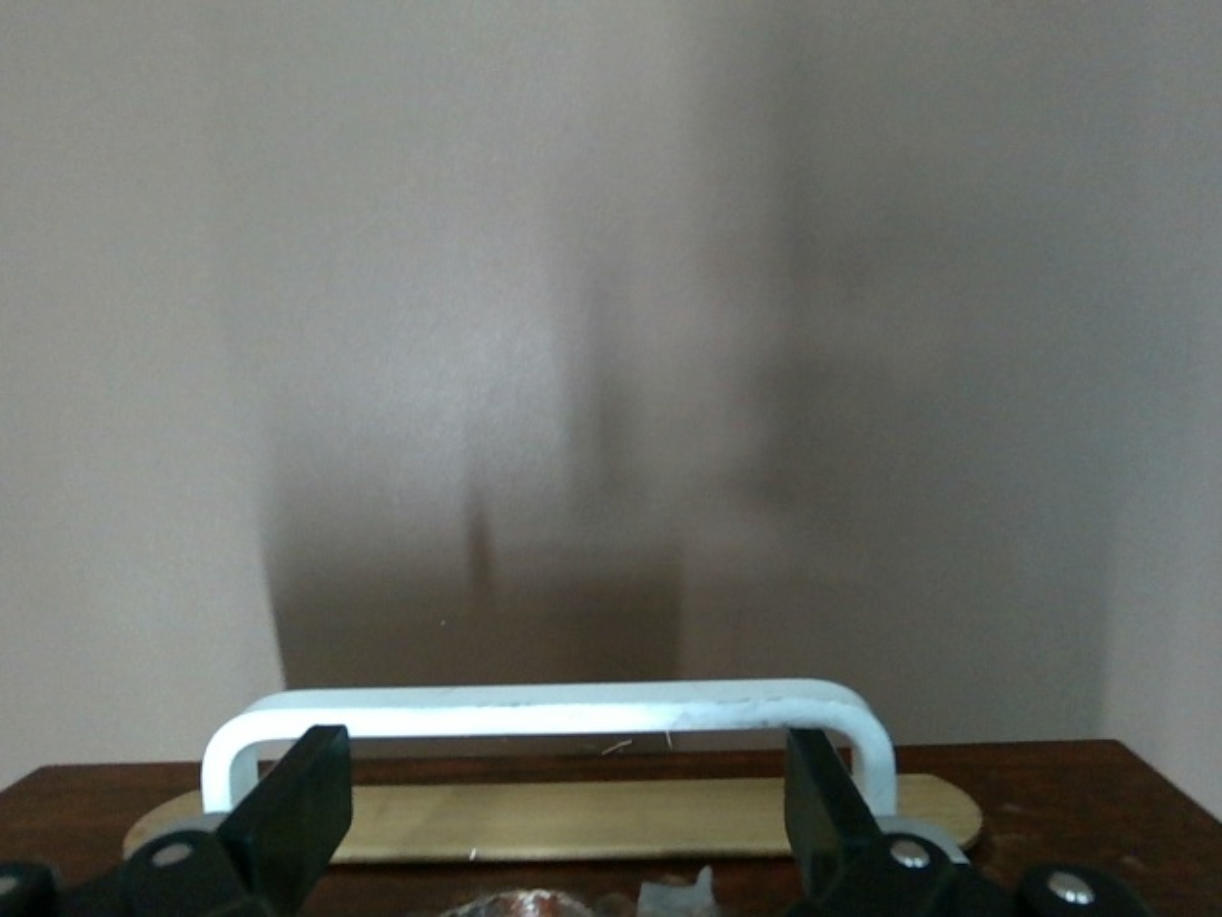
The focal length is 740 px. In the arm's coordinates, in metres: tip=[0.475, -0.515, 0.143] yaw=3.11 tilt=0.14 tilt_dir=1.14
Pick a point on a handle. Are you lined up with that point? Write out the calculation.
Handle: at (554, 715)
Spot straight below the gripper: (576, 718)
Gap right in the picture ≈ -0.005 m
Gap up in the picture ≈ 0.000 m
Picture right, in the arm's axes = (cos(yaw), sin(yaw)) = (cos(3.11), sin(3.11)) = (-1.000, 0.032)
Picture up, in the arm's axes = (-sin(yaw), cos(yaw)) = (-0.032, -1.000)
Move = gap right × picture right + gap up × picture up = -0.005 × (-1.000, 0.032) + 0.000 × (-0.032, -1.000) = (0.005, 0.000) m
New position = tip + move = (0.475, -0.515) + (0.005, 0.000) = (0.480, -0.515) m
Length of the move = √(0.005² + 0.000²) = 0.005 m
Lined up (within 0.02 m)? 0.005 < 0.02, so yes
